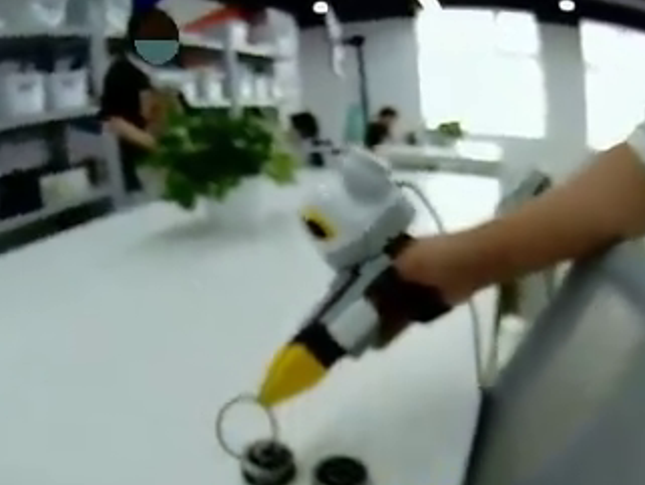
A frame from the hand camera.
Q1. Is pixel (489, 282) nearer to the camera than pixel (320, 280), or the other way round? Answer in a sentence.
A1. It looks like pixel (489, 282) is nearer.

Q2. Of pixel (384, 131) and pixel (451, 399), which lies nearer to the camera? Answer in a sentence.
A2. The nearer one is pixel (451, 399).

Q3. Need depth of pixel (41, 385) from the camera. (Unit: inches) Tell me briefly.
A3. Roughly 15.3 in from the viewpoint.

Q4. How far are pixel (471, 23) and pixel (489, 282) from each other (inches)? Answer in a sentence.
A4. It comes to 214.9 in.

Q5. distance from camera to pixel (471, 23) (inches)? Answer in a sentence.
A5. It's about 183.0 in away.

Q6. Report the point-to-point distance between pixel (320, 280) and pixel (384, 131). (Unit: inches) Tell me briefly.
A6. Roughly 164.2 in in a straight line.

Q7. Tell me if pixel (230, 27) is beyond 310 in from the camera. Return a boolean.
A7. false

